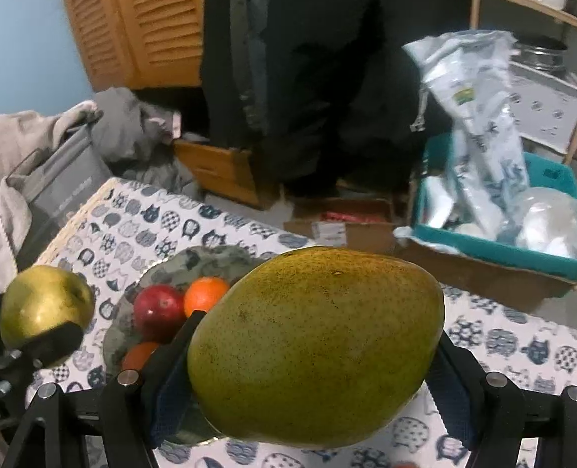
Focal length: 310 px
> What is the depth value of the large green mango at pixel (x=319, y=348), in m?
0.08 m
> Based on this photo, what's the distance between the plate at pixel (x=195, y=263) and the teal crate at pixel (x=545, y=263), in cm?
54 cm
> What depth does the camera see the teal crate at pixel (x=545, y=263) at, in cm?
36 cm
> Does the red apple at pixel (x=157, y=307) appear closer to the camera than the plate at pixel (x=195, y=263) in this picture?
Yes
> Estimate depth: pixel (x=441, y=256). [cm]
45 cm
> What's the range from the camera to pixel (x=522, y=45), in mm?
456 mm
